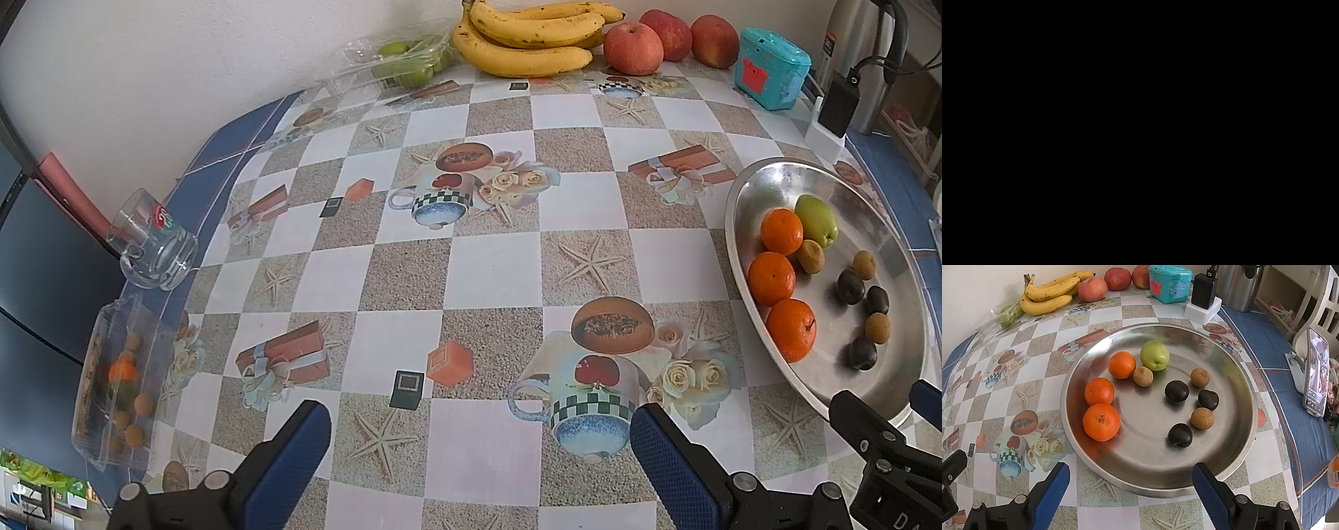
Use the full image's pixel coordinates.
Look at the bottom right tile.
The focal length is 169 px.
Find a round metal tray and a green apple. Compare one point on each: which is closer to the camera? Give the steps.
Round metal tray: at (1226, 466), depth ~ 13.8 cm
Green apple: at (1154, 355), depth ~ 19.4 cm
Compare the depths: 13.8 < 19.4
Answer: round metal tray
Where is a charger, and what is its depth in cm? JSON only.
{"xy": [1204, 299], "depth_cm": 23.1}
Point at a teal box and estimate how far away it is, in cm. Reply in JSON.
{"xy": [1170, 282], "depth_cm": 25.5}
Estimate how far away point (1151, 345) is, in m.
0.201
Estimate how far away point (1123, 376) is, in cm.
20.7
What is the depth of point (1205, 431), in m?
0.184
